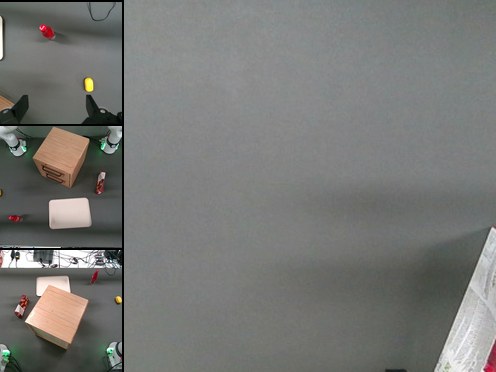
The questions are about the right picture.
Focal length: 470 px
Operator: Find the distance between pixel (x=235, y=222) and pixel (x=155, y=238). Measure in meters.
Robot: 0.098 m or so.
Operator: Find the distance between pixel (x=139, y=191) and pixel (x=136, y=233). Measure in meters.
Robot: 0.052 m or so.
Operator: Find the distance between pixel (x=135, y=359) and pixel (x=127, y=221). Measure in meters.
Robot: 0.184 m or so.
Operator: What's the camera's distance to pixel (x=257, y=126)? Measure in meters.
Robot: That's 0.512 m.
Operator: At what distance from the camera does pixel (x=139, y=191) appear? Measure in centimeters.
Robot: Pixel (x=139, y=191) sits about 52.8 cm away.
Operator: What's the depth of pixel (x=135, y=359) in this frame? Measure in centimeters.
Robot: Approximately 57.1 cm.
